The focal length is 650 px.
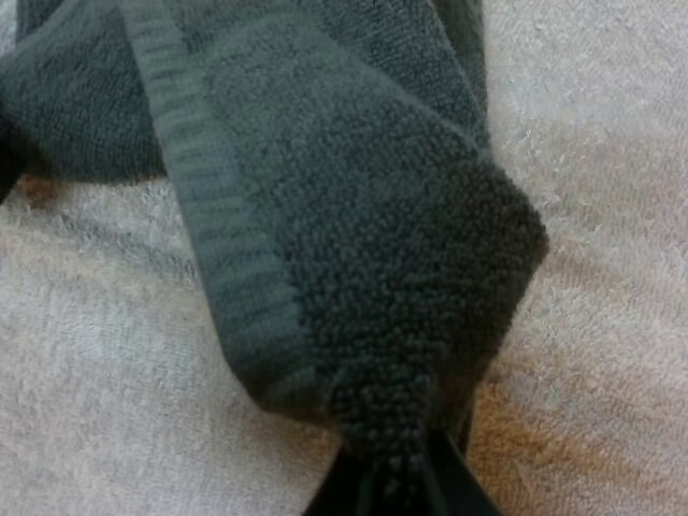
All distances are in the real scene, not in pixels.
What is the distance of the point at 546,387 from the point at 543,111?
0.112m

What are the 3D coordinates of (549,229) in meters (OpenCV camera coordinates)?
(0.080, -0.016, 0.266)

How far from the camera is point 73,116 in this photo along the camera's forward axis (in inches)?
9.30

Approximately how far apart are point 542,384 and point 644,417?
0.146 feet

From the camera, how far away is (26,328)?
255mm

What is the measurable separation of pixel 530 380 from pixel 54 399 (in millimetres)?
188

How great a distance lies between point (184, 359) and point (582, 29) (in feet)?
0.678

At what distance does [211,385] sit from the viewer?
259 mm

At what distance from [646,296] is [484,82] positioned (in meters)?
0.109

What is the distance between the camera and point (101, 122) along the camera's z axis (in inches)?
9.31

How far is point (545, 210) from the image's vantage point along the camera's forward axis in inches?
10.46

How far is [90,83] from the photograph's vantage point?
233 millimetres

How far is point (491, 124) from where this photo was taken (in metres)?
0.264

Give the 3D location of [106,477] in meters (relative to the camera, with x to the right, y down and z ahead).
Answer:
(-0.095, 0.082, 0.257)

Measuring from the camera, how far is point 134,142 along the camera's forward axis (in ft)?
0.788

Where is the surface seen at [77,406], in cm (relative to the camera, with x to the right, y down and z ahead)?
(-10.6, 5.4, 25.6)

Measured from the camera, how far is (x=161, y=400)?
25.8 centimetres

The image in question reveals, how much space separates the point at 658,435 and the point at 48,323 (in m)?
0.247
